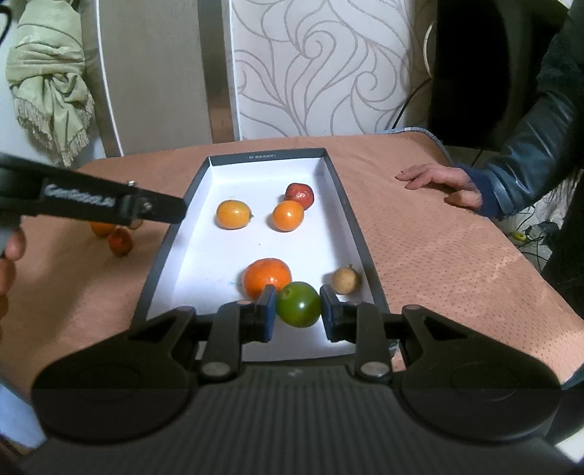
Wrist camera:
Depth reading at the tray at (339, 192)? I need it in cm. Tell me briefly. Approximately 29.7 centimetres.
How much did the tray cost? Can't tell from the photo
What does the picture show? A black gripper holds a green fruit over a white-floored tray with several other fruits in it, while a person's hand rests on the table nearby.
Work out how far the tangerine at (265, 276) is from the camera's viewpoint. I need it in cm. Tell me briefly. Looks like 19.8 centimetres.
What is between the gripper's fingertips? A round green fruit
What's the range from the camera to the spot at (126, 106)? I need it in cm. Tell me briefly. The depth is 54.0 centimetres.
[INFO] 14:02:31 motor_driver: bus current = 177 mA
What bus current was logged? 177 mA
